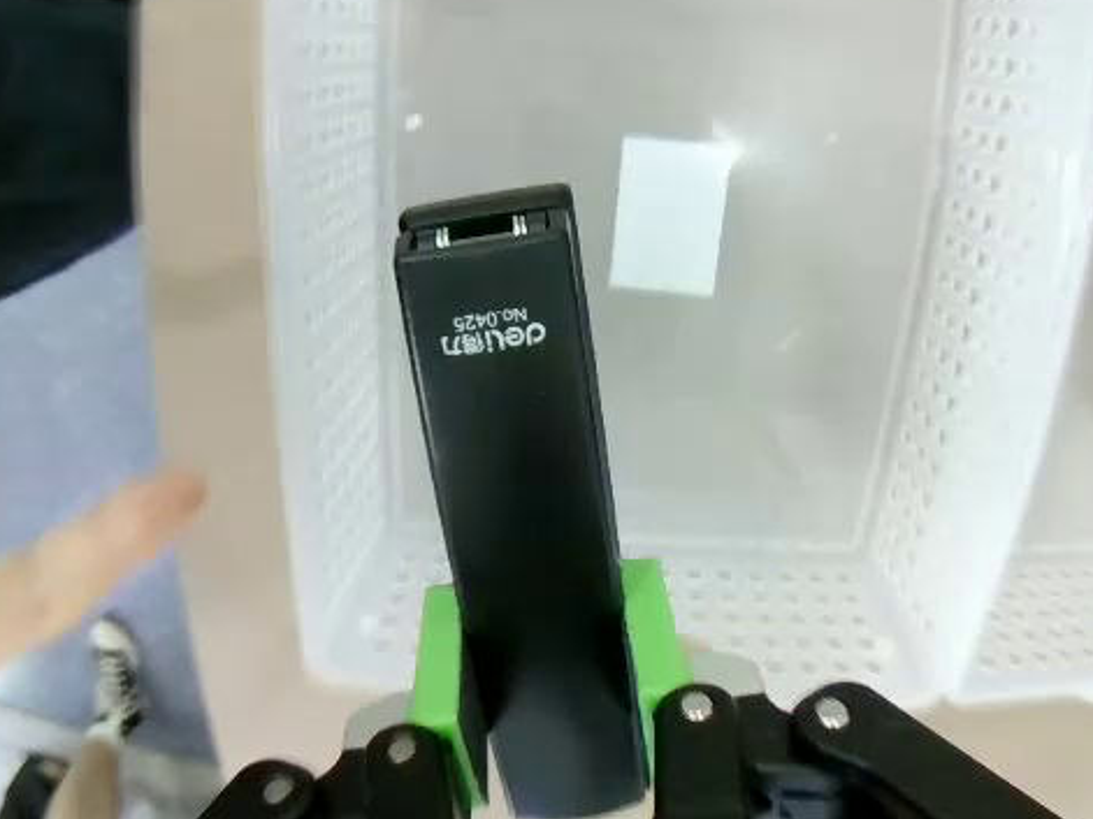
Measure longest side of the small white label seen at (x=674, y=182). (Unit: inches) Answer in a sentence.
The true length of the small white label seen at (x=674, y=182), not its pixel size, is 2.0 inches.
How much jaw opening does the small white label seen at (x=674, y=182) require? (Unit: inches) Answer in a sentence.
The span of the small white label seen at (x=674, y=182) from edge to edge is 1.3 inches.
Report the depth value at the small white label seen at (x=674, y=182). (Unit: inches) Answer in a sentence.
The small white label seen at (x=674, y=182) appears at a camera distance of 10.3 inches.
